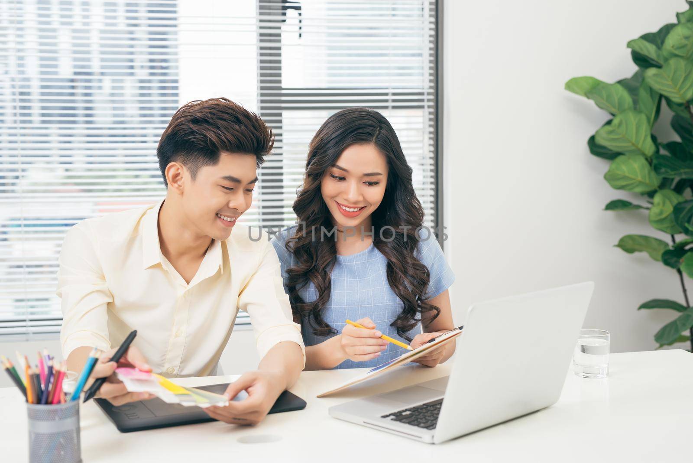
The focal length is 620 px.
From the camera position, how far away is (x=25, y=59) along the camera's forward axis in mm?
2799

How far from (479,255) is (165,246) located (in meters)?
1.78

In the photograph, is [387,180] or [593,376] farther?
[387,180]

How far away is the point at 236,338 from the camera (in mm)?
2949

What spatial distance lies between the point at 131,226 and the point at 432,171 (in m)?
1.84

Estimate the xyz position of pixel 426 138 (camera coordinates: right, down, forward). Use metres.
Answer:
(0.40, -0.46, 3.09)

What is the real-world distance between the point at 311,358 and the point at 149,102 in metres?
1.75

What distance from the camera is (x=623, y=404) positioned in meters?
1.25

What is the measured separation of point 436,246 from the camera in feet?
6.60

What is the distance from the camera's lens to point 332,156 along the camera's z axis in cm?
180

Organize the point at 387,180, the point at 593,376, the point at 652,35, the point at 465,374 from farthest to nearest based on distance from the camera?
the point at 652,35
the point at 387,180
the point at 593,376
the point at 465,374

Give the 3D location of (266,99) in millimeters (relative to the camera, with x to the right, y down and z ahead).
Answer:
(-383, -631, 2971)

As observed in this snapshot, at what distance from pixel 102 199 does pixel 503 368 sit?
2336 millimetres

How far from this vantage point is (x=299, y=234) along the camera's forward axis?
6.30 feet

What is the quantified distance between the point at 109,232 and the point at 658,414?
1.30 m

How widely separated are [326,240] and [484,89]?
1437mm

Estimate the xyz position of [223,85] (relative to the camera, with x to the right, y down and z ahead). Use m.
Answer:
(-0.58, -0.70, 2.96)

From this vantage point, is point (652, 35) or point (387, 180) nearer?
point (387, 180)

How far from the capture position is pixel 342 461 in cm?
97

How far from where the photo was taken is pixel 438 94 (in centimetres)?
307

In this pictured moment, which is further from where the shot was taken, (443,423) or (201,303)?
(201,303)

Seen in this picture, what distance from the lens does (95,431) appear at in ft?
3.58

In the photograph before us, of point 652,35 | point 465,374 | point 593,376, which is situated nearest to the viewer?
point 465,374
